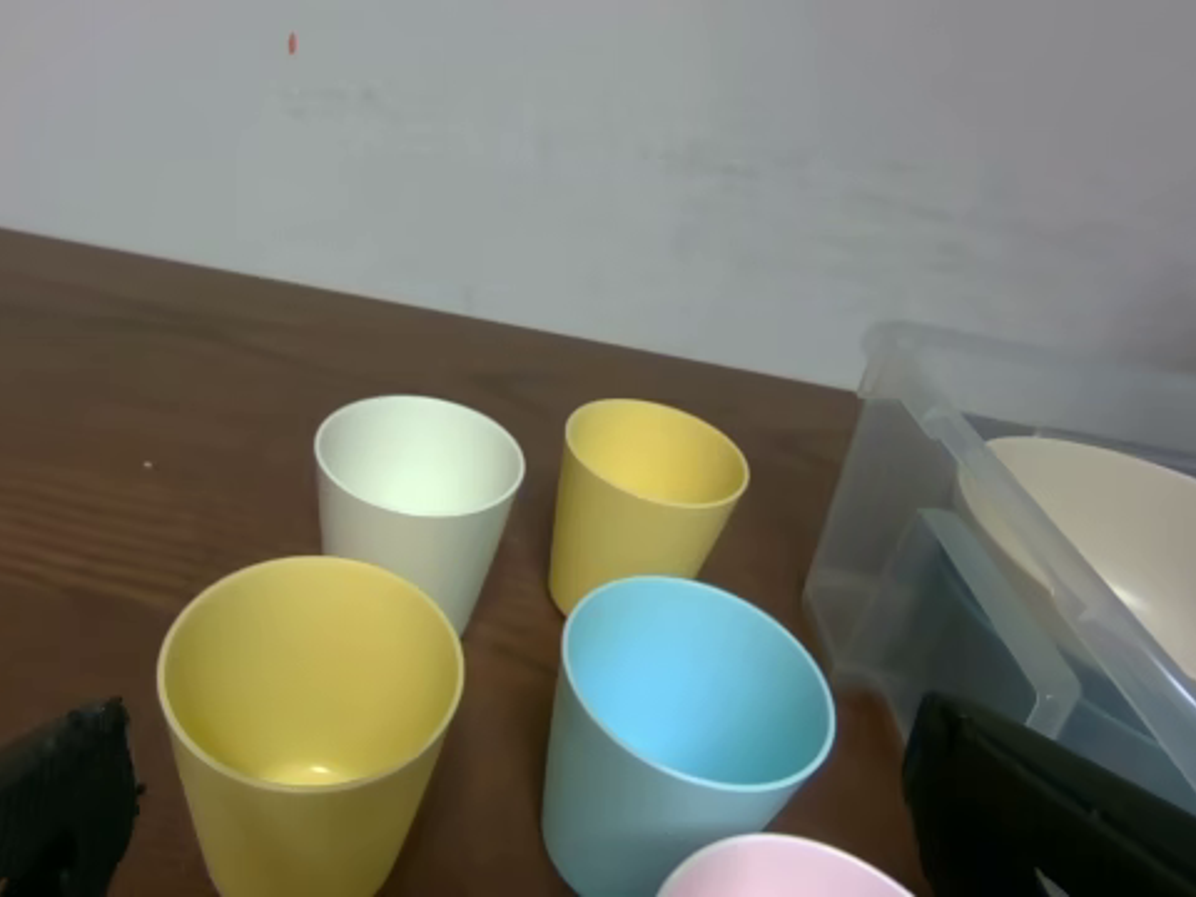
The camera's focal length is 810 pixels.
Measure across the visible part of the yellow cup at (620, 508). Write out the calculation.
Actual span ≈ 6.4 cm
Edges: (559, 500), (725, 522)
Span in pixels = √((725 - 559)² + (522 - 500)²) = 167 px
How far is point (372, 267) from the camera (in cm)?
58.7
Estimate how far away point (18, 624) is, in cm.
30.4
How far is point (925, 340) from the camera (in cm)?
33.9
